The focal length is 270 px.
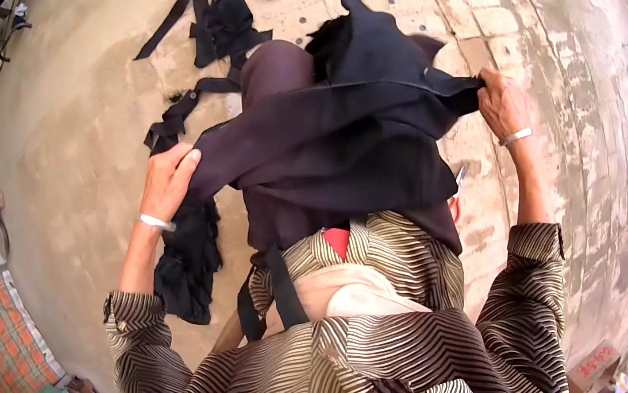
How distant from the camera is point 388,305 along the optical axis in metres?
0.305

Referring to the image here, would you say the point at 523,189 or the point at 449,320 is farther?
the point at 523,189

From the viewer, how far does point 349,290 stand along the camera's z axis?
305mm

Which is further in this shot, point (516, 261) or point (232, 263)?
point (232, 263)

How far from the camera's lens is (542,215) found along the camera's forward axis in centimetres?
25.3

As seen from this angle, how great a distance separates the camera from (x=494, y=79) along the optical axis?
27.6 centimetres

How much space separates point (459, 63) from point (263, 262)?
80.5 cm

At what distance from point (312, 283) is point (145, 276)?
8.83 inches

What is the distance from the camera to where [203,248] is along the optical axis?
0.830m

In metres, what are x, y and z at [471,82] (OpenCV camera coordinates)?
(0.227, -0.166, 0.322)

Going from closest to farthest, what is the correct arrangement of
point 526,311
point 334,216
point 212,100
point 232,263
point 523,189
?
point 526,311
point 523,189
point 334,216
point 212,100
point 232,263

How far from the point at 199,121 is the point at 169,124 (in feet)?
0.396

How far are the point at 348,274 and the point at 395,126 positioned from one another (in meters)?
0.192

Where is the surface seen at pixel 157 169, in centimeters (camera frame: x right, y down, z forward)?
(-19.7, -3.3, 30.0)

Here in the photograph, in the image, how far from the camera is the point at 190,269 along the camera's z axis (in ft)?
2.796

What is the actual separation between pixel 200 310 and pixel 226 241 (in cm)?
31.3

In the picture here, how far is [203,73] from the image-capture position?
0.771m

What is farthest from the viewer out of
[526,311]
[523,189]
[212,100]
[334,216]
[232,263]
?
[232,263]

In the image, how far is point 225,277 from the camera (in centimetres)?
90.2

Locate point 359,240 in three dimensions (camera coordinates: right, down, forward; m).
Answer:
(0.056, 0.056, 0.336)

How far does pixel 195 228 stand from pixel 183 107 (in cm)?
39.3

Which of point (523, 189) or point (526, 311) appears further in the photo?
point (523, 189)

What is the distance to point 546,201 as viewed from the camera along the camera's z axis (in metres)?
0.255
